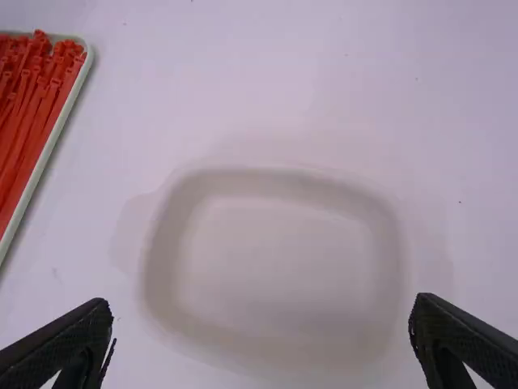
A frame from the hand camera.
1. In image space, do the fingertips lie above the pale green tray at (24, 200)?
no
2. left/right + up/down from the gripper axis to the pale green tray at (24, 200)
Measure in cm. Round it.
22 cm to the left, 6 cm down
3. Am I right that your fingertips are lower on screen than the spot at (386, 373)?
no
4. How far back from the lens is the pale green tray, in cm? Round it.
about 29 cm
